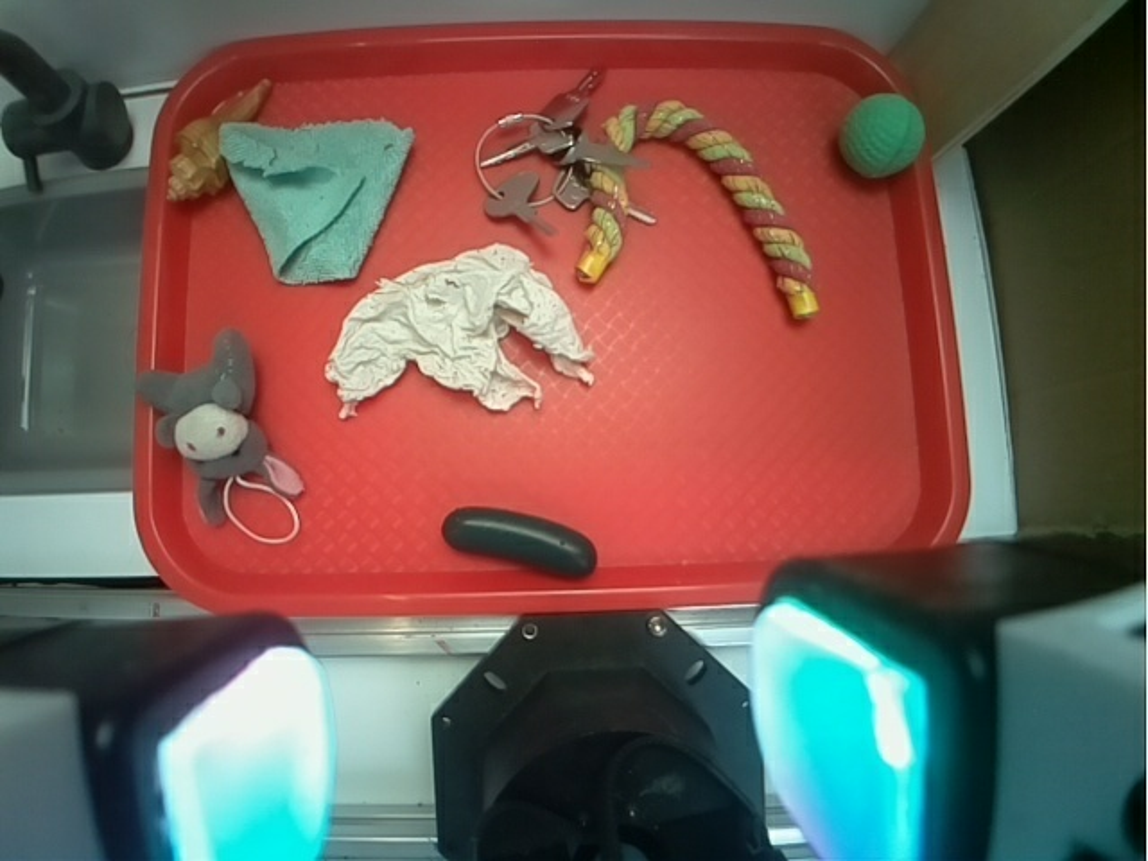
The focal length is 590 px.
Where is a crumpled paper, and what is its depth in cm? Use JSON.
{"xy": [456, 327], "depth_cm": 28.0}
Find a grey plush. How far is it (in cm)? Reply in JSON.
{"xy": [212, 427], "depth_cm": 26.3}
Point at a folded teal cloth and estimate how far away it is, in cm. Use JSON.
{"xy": [325, 192], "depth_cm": 29.8}
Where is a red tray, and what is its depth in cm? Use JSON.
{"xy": [935, 361], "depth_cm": 29.6}
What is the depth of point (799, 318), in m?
0.302
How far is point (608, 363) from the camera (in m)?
0.302
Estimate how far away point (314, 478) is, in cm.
29.3
